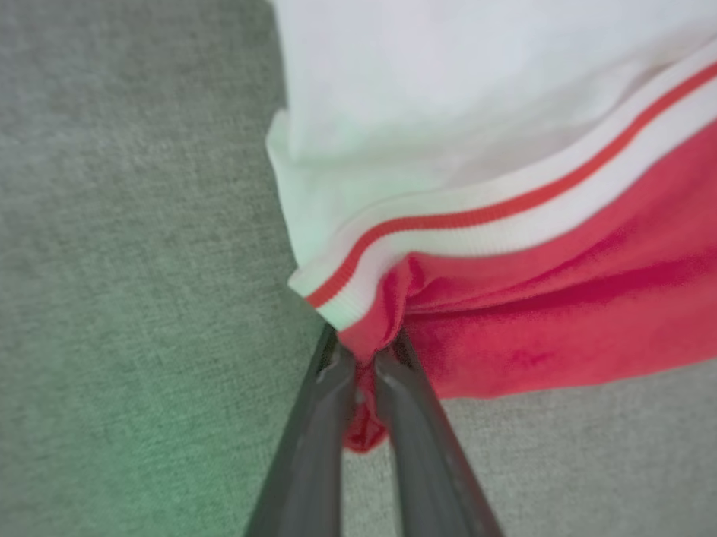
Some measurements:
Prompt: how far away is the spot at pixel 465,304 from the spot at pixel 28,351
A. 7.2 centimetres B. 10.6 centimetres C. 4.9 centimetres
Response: B

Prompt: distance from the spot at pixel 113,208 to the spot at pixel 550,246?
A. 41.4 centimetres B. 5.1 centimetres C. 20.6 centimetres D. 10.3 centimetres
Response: D

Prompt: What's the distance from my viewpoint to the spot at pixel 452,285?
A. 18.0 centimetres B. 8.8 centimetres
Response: B

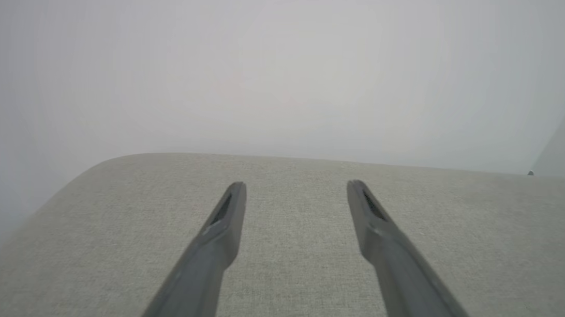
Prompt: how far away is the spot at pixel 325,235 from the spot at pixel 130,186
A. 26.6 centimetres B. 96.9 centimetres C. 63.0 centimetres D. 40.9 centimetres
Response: A

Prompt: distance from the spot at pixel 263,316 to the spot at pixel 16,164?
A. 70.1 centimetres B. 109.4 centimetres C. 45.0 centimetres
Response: A

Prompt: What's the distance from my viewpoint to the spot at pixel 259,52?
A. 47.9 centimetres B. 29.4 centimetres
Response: A

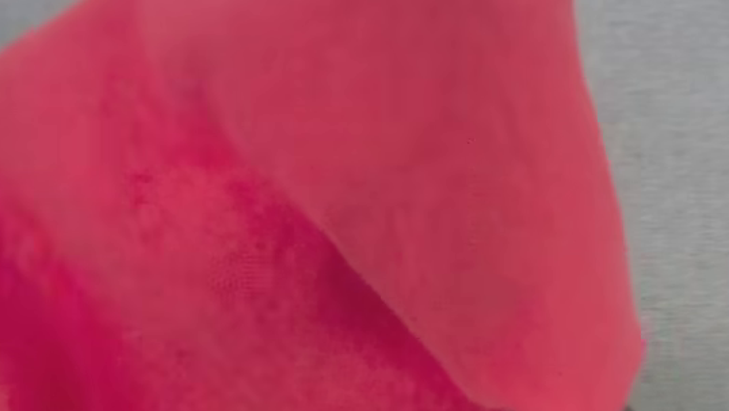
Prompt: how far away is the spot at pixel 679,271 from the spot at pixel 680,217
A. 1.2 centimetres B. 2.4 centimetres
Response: B

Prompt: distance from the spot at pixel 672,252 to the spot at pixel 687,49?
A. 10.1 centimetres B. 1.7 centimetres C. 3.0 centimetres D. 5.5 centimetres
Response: A

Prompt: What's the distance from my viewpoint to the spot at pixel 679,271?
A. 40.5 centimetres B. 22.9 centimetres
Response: B

